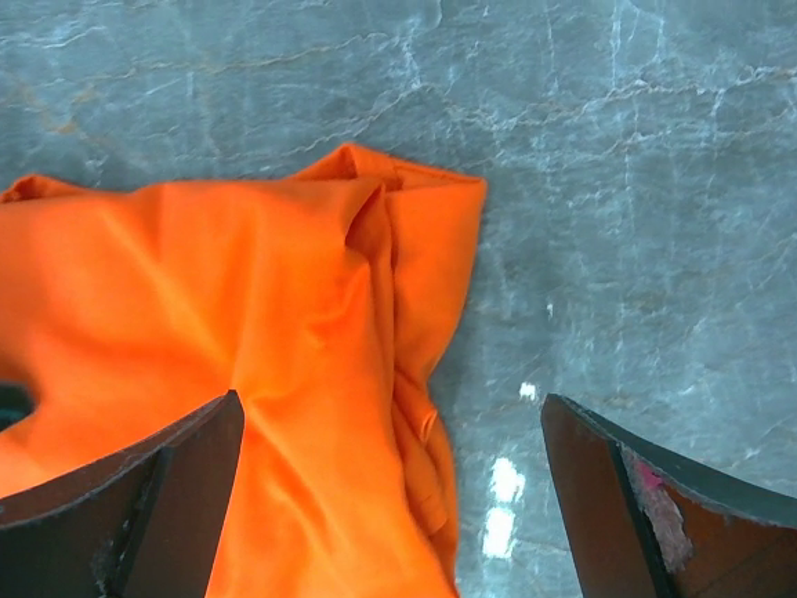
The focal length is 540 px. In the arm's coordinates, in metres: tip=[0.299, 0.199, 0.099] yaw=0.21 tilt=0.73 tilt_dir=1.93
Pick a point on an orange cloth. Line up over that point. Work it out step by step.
Orange cloth: at (307, 293)
Spot straight below the gripper: (414, 360)
Offset right in the image: about -0.037 m
Offset up in the image: about 0.028 m
Image right, in the arm's axes = (cos(yaw), sin(yaw)) = (cos(0.21), sin(0.21)) = (0.978, 0.208)
Image up, in the arm's axes = (-sin(yaw), cos(yaw)) = (-0.208, 0.978)
Move = offset right * image right + offset up * image up = -0.037 * (0.978, 0.208) + 0.028 * (-0.208, 0.978) = (-0.042, 0.020) m
New position = tip + move = (0.299, 0.199) + (-0.042, 0.020) = (0.257, 0.219) m
Distance to move = sqrt((-0.042)^2 + 0.020^2) = 0.047 m
Already lined up (within 0.02 m)? 0.047 >= 0.02, so no
